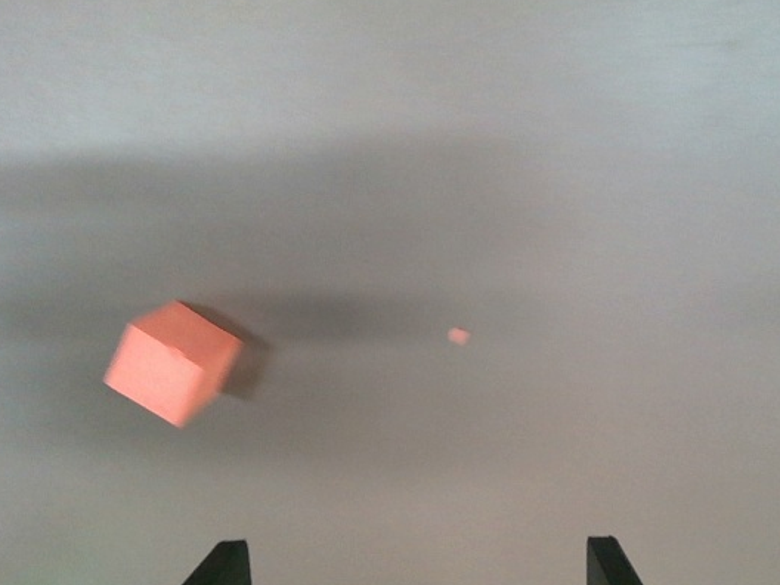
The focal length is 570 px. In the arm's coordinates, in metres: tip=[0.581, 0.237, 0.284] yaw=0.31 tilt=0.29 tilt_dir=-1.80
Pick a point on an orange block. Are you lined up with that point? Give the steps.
Orange block: pixel (173, 361)
Going straight down, the gripper lands at: (496, 282)
Offset right in the image ≈ -0.238 m
Offset up in the image ≈ -0.054 m
Image right, in the arm's axes = (cos(yaw), sin(yaw)) = (cos(0.31), sin(0.31)) = (0.952, 0.305)
Image up, in the arm's axes = (-sin(yaw), cos(yaw)) = (-0.305, 0.952)
Move = offset right × image right + offset up × image up = -0.238 × (0.952, 0.305) + (-0.054) × (-0.305, 0.952) = (-0.210, -0.124) m
New position = tip + move = (0.581, 0.237) + (-0.210, -0.124) = (0.371, 0.113) m
Distance to move = √((-0.210)² + (-0.124)²) = 0.244 m
Lined up (within 0.02 m)? 0.244 ≥ 0.02, so no
